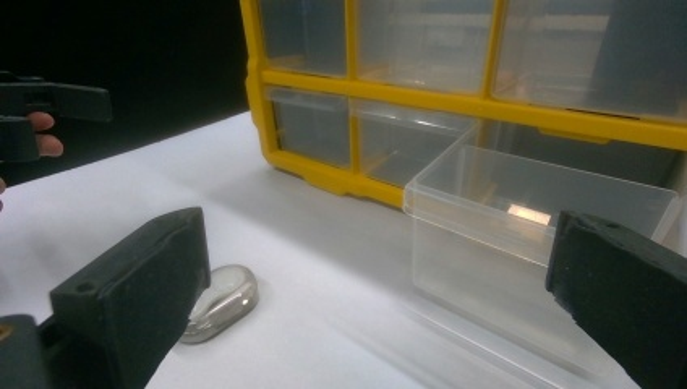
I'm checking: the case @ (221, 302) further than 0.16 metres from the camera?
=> yes
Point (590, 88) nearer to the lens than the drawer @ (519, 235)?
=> no
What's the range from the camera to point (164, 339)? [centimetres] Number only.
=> 6.9
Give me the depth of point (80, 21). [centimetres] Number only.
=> 44.1
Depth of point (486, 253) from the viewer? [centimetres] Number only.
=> 17.8
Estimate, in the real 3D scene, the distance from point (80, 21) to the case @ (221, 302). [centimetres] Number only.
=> 43.5
